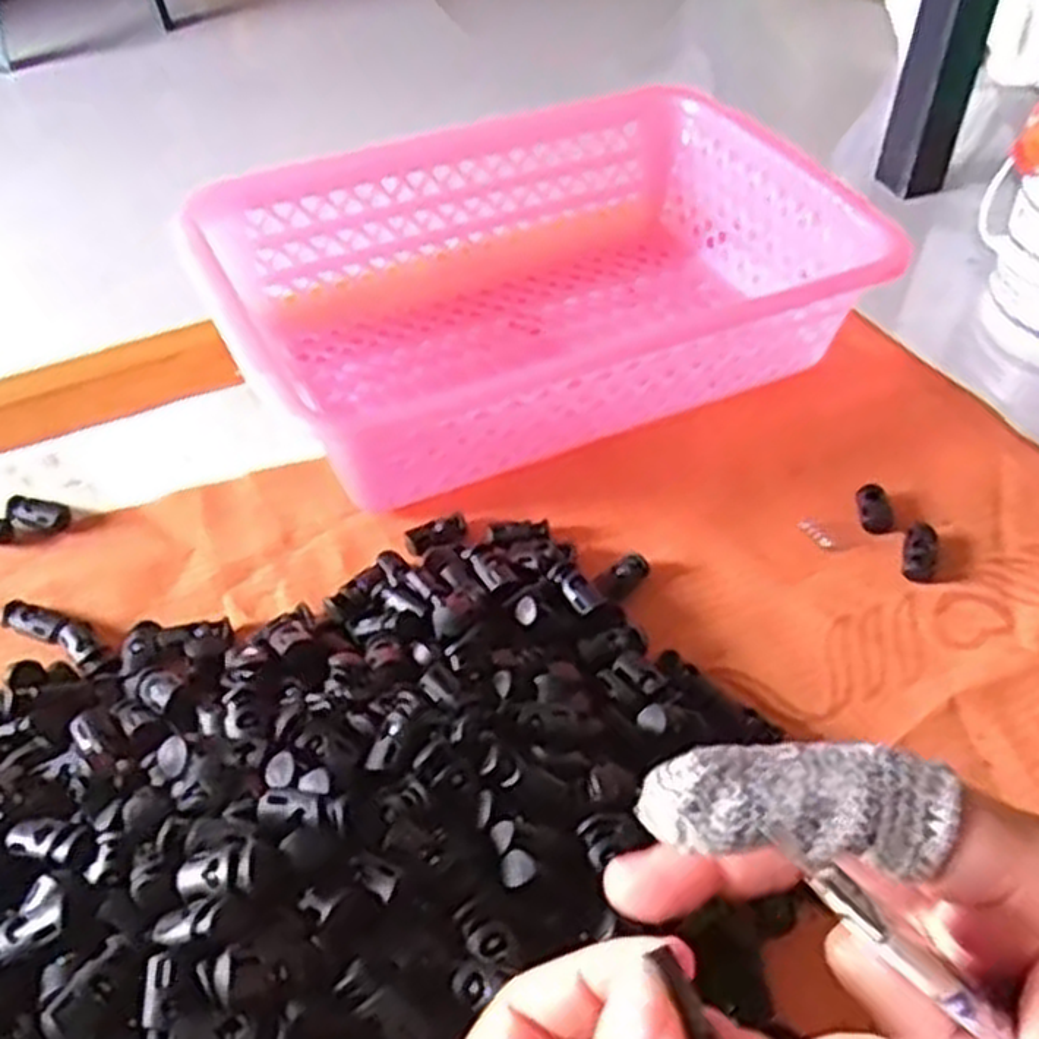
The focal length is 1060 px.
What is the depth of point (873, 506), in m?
0.468
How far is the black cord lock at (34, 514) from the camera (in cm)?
47.2
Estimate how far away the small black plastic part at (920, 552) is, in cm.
45.5
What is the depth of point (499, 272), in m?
0.492
